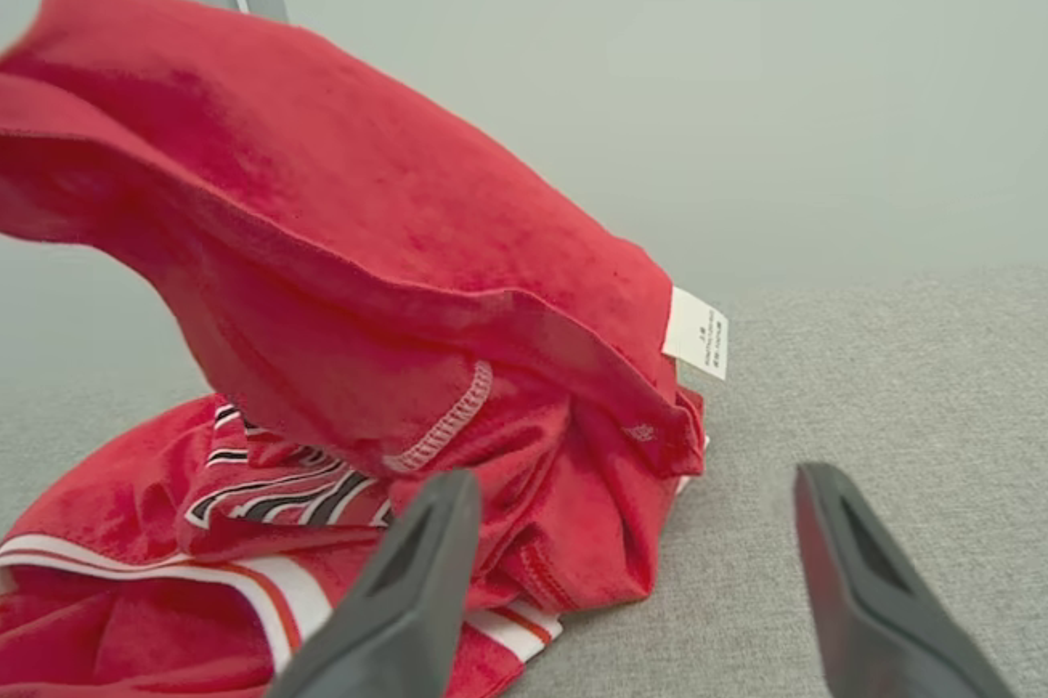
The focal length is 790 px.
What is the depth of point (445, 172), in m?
0.198
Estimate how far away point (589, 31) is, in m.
0.661
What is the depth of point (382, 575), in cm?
8.9
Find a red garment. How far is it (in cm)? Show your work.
Pixel: (418, 313)
Opposite edges: (35, 21), (665, 512)
Span in the image = √((665 − 35)² + (512 − 21)²) = 799 px
Real span ≈ 20.4 cm
Depth = focal length × real span ÷ span in the image = 790 × 20.4 ÷ 799 = 20.2 cm
